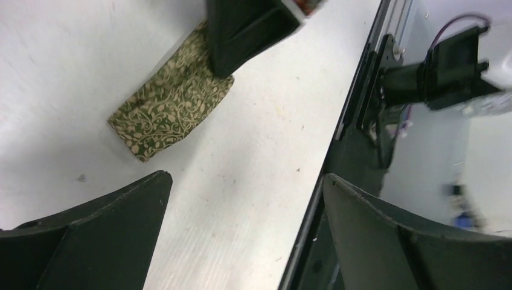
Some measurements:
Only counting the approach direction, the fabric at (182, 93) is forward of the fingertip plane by 8 cm.
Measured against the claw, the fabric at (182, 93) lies left.
